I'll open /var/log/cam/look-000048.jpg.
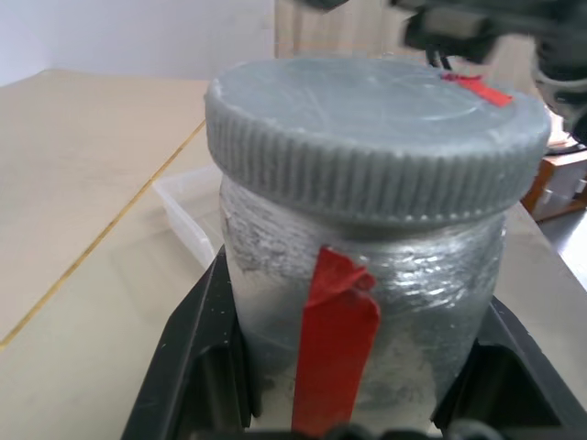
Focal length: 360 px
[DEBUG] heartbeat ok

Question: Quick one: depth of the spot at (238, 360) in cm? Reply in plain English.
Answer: About 6.2 cm.

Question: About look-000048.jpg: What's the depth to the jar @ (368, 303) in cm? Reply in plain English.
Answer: Close to 5.5 cm.

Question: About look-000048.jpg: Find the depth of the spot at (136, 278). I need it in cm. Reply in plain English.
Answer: Looks like 27.4 cm.

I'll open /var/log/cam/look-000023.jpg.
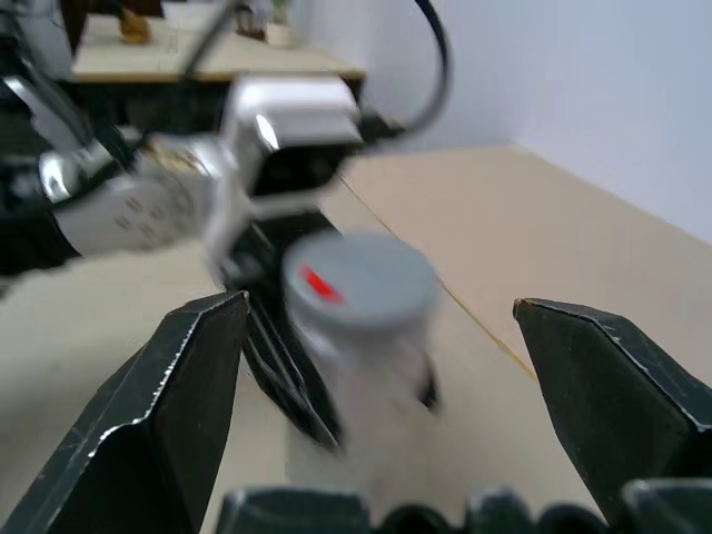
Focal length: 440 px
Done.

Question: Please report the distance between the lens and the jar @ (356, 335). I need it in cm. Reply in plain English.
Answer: 12.4 cm from the camera.

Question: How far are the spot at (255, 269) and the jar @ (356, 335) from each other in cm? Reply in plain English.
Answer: That's roughly 6.9 cm.

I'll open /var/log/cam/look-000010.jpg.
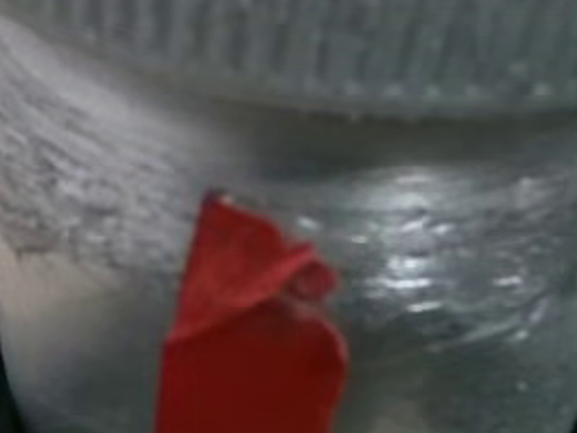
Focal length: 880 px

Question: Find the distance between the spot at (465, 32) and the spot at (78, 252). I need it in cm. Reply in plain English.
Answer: Just about 2.7 cm.

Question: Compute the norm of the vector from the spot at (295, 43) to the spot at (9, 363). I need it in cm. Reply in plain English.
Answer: Around 3.1 cm.

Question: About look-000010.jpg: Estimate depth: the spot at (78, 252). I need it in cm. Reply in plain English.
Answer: About 5.5 cm.

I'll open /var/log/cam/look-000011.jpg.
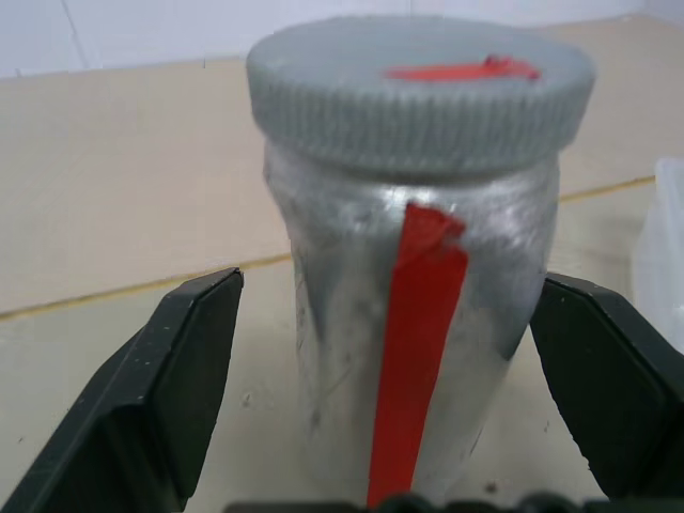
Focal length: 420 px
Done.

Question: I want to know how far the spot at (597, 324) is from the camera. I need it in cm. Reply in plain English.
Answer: It's 7.2 cm away.

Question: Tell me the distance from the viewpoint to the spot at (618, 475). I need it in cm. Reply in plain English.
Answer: Close to 6.7 cm.

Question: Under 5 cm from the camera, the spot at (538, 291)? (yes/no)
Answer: no

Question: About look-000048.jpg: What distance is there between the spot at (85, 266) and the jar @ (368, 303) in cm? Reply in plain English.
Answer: About 29.0 cm, straight-line.

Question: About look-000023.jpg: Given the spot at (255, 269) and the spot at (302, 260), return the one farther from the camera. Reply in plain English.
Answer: The spot at (255, 269), it's more distant.

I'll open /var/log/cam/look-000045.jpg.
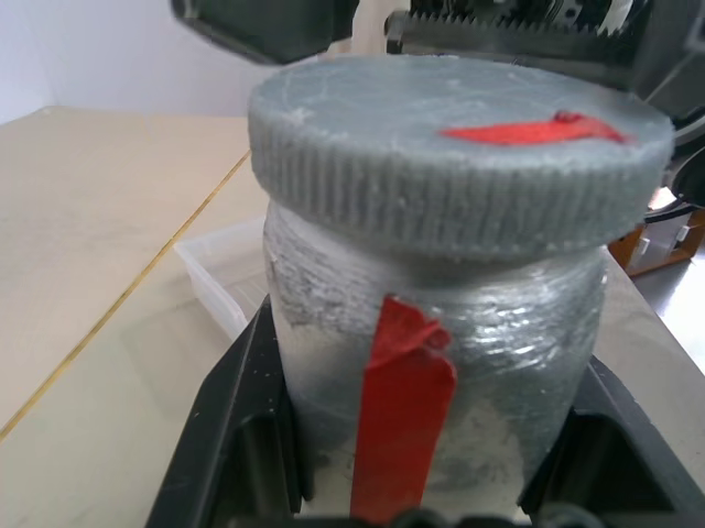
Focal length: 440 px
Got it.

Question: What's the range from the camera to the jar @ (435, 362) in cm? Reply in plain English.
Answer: 5.6 cm, roughly.

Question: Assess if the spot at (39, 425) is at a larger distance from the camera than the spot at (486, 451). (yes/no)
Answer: yes

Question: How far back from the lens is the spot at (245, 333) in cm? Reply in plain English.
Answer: The spot at (245, 333) sits about 7.4 cm away.

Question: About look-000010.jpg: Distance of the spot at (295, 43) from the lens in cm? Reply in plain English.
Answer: Roughly 5.2 cm from the viewpoint.

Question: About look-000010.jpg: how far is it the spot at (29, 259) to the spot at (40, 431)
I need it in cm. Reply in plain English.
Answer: Around 1.4 cm, point to point.

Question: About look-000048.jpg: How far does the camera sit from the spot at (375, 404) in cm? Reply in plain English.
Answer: Maybe 6.0 cm.

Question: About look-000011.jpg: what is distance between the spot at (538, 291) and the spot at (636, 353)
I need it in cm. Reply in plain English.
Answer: They're about 1.7 cm apart.

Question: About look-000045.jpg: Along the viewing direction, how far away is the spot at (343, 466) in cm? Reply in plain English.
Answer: It's 6.1 cm away.

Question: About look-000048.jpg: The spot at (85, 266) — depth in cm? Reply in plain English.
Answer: Looks like 28.3 cm.

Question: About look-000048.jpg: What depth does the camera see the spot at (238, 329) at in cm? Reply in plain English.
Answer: Roughly 6.3 cm from the viewpoint.

